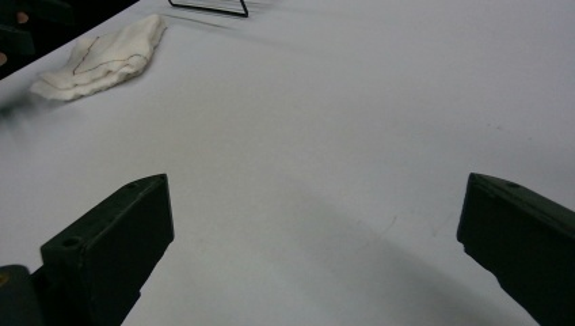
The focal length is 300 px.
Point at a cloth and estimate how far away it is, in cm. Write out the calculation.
Location: (102, 55)
Endpoints: (31, 87), (159, 41)
Size in pixels = sqrt((159 - 31)^2 + (87 - 41)^2) = 136 px
Actual size ≈ 15.9 cm
Depth = focal length * actual size / size in pixels = 300 * 15.9 / 136 = 35.1 cm
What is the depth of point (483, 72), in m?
0.192
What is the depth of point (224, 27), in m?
0.358
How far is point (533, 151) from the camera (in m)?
0.149
